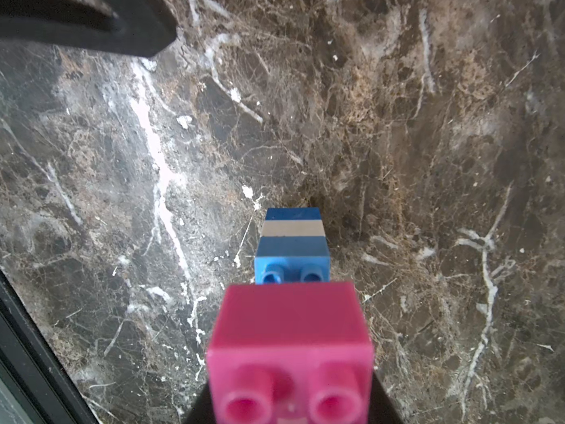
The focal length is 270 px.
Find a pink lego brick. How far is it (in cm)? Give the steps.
Location: (289, 351)
Endpoints: (206, 362), (372, 362)
Apparent size = 372 - 206 = 166 px
Actual size: about 3.5 cm
Depth = focal length * actual size / apparent size = 270 * 3.5 / 166 = 5.7 cm
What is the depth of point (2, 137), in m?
0.194
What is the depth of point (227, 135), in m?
0.192
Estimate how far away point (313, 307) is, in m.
0.066
